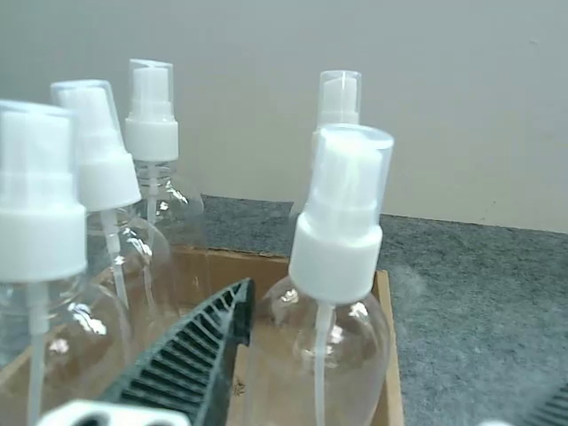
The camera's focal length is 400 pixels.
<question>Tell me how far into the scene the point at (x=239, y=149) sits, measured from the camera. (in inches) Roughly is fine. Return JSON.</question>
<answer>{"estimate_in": 15}</answer>
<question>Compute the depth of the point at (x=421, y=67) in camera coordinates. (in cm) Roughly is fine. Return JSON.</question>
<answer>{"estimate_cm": 32}</answer>
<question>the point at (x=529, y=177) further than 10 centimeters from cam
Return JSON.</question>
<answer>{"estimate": true}</answer>
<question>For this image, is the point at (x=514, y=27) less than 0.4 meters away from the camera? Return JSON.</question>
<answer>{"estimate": true}</answer>
